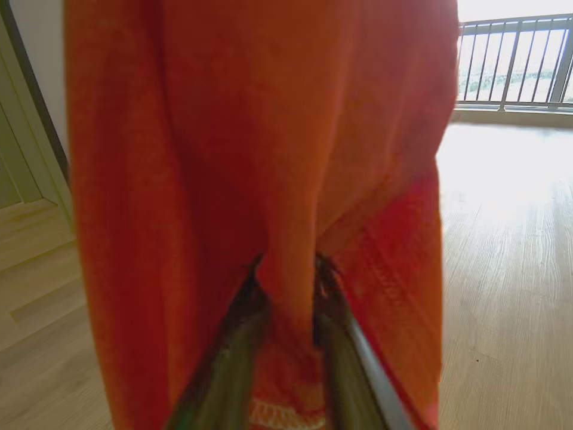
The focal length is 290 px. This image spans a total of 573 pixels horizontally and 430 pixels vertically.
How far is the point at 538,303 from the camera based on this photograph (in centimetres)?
78.5

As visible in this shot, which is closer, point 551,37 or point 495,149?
point 495,149

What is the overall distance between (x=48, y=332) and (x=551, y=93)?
4.003 m

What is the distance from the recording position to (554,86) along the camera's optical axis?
8.785ft

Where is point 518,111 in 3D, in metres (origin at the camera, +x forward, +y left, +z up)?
(2.815, -2.265, 1.006)

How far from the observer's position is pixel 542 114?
105.96 inches

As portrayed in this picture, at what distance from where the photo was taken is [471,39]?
288.4cm

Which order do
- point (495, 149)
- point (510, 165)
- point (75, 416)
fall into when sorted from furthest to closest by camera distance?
point (495, 149) > point (510, 165) > point (75, 416)

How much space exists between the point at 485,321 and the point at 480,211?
703mm

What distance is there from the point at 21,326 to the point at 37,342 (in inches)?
3.66

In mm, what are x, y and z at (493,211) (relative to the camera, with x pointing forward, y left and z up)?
(1283, -910, 17)

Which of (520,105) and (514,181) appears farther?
(520,105)

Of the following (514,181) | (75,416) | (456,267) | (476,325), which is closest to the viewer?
(75,416)

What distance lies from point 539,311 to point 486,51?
311.6 cm

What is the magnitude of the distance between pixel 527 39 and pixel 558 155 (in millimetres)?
1507

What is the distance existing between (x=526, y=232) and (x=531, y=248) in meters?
0.132

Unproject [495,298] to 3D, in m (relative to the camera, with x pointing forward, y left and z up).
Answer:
(0.816, -0.587, -0.236)

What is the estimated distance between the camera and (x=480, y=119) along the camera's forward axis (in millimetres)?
2989

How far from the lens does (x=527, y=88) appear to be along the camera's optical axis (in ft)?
9.213

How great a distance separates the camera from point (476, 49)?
2906mm

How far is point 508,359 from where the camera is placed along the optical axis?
64.7 centimetres

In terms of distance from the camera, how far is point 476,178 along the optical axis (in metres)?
1.636

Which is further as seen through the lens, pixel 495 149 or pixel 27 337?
pixel 495 149
